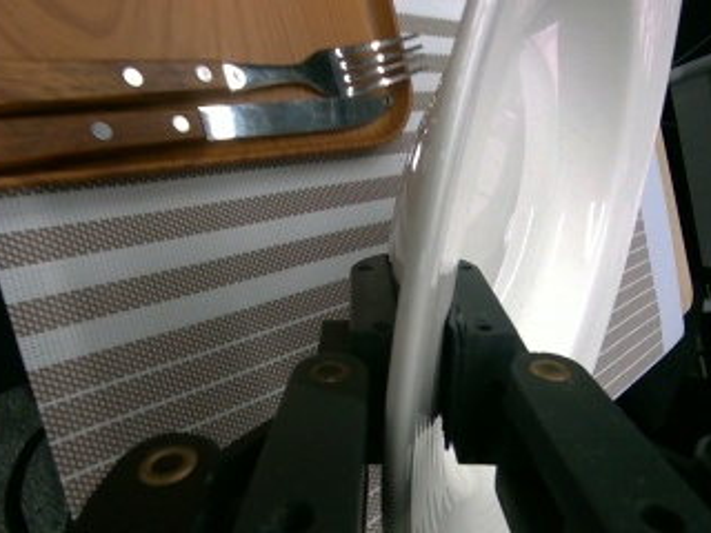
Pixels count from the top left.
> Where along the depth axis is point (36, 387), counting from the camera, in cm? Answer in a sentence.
The depth is 15.8 cm.
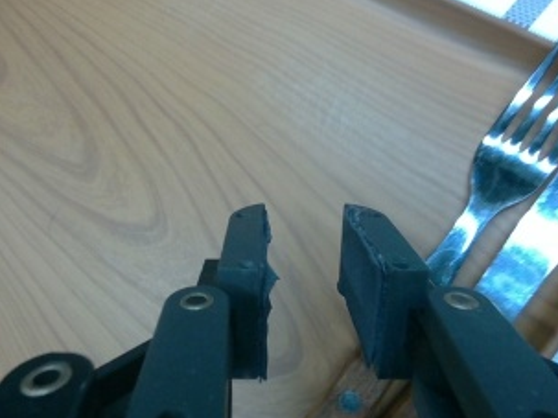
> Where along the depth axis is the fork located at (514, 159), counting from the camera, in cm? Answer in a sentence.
The depth is 14.0 cm.
